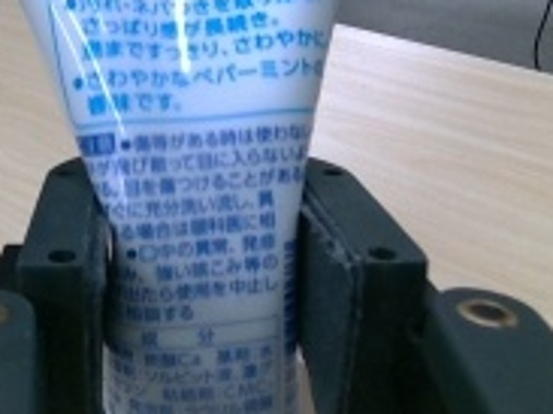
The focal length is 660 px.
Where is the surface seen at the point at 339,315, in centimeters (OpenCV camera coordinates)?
(0.7, 1.3, 8.3)

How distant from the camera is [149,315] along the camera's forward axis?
0.088 m

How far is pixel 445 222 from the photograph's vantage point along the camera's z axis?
319 mm

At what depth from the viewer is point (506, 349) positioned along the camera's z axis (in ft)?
0.236

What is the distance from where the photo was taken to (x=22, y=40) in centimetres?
47.4

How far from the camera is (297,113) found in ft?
0.291

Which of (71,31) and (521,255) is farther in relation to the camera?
(521,255)

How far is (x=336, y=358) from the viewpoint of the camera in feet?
0.275

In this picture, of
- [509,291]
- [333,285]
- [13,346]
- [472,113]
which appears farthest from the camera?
[472,113]

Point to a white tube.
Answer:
[182,61]

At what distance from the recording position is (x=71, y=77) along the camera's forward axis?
3.26 inches

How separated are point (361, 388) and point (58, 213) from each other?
0.043 metres

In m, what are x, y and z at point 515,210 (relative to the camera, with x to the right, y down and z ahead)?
(0.104, 0.001, 0.325)

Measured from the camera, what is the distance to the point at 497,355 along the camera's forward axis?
70mm

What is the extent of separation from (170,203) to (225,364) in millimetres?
23

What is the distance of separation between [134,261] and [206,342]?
0.015 m

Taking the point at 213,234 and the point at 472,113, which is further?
the point at 472,113

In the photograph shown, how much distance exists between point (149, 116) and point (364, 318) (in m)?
0.036
